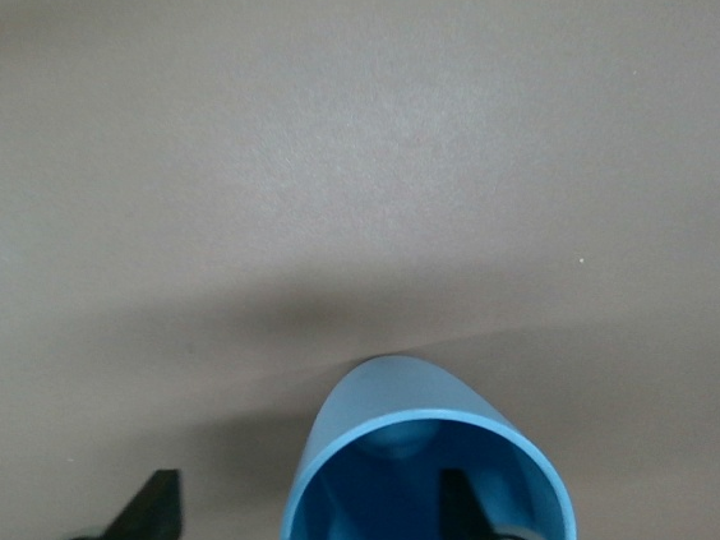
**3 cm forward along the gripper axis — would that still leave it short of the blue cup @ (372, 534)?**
no

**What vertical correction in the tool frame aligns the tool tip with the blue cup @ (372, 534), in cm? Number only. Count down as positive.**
2.9

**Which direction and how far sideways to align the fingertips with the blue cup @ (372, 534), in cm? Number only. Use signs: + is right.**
2.2

